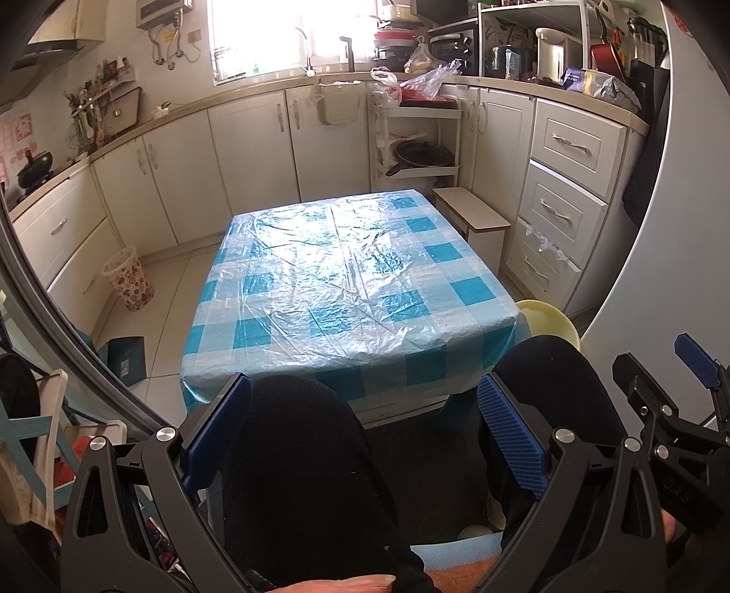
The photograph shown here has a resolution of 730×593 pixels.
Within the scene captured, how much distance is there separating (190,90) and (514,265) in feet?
6.68

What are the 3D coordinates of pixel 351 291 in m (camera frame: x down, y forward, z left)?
(-0.008, 0.434, 0.019)

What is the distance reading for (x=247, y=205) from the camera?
1.30 metres

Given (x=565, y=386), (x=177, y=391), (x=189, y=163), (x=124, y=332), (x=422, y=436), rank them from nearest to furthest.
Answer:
(x=565, y=386), (x=422, y=436), (x=177, y=391), (x=124, y=332), (x=189, y=163)

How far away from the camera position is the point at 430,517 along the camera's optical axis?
1.601 feet

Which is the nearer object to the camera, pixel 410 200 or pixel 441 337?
pixel 441 337

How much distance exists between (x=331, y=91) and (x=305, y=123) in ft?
0.75

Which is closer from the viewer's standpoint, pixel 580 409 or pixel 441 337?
pixel 580 409

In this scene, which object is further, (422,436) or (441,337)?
(422,436)

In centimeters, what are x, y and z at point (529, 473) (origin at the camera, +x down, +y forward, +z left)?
(5.4, 6.2, -5.1)

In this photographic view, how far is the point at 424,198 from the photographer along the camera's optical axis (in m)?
0.68

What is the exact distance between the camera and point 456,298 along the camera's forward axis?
1.329 ft

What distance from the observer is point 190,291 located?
3.740ft

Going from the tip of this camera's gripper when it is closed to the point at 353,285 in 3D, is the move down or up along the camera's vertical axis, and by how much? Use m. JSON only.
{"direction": "up", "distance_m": 0.052}

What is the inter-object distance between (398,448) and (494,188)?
98.5 centimetres

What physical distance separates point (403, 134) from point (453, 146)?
250 millimetres

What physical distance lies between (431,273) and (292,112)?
1082mm

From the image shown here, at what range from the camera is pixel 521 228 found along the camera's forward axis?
878mm

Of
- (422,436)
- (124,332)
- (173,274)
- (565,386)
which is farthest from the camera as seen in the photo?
(173,274)

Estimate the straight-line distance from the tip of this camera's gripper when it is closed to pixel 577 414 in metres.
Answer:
0.21

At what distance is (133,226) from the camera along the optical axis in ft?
3.75

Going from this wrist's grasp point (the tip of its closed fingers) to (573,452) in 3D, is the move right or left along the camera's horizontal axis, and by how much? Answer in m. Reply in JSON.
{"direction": "right", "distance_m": 0.060}

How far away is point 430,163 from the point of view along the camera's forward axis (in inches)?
45.56

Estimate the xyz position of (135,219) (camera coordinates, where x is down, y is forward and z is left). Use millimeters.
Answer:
(-421, 1122, 1247)

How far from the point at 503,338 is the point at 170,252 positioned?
5.454ft

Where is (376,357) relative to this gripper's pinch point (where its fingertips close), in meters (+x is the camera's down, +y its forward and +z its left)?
(0.040, 0.207, -0.016)

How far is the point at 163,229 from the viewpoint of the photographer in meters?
1.23
